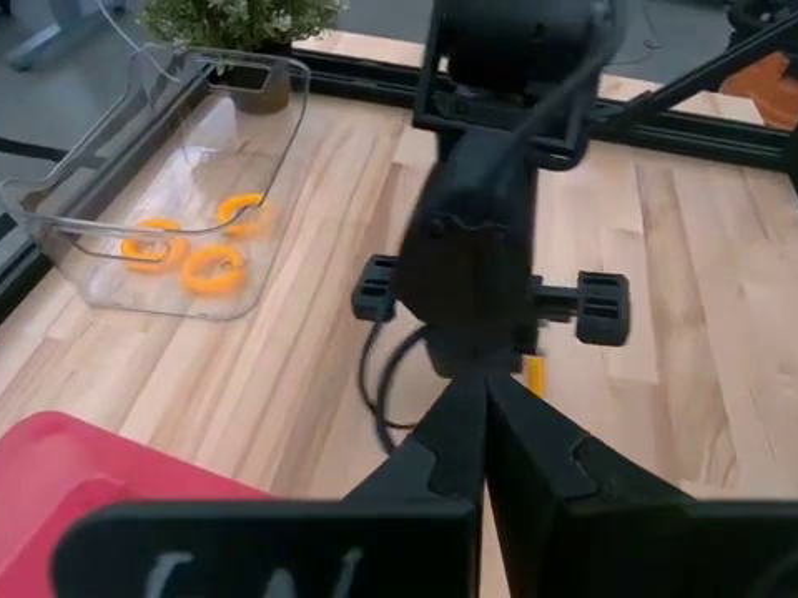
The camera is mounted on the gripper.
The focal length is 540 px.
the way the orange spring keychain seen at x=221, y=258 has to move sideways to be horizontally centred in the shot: right.
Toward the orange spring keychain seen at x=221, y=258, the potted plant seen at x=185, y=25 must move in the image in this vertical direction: down.
